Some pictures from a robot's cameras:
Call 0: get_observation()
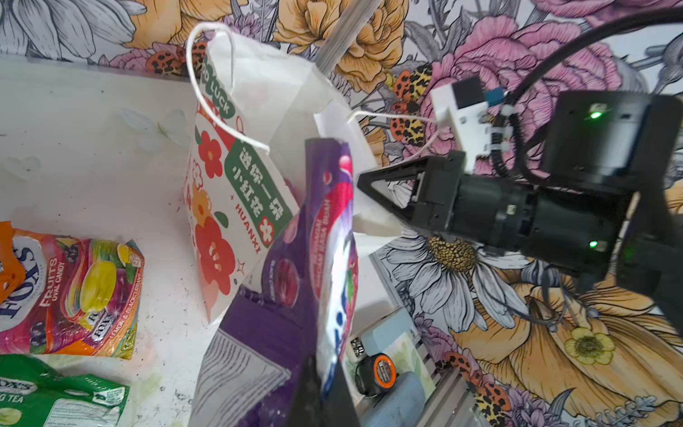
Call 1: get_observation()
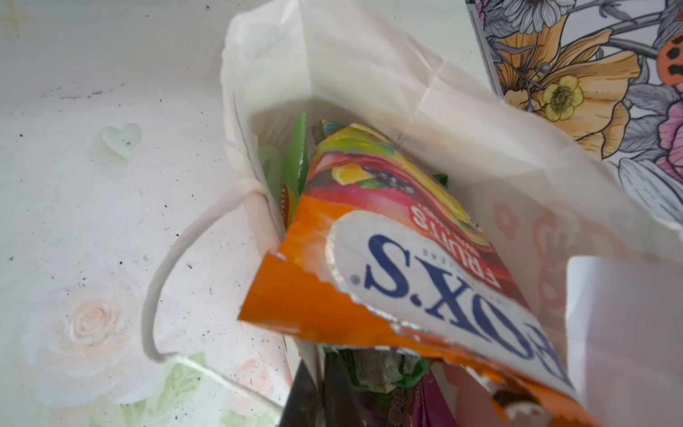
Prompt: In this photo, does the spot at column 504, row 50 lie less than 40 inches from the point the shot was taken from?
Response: Yes

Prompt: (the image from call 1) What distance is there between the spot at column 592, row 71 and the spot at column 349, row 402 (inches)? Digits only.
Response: 22.4

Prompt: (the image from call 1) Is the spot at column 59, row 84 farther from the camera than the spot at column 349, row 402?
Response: Yes

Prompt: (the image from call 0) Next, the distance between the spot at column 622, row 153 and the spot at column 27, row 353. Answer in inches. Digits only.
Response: 20.2

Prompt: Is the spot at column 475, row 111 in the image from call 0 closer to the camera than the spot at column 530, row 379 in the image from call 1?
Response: No

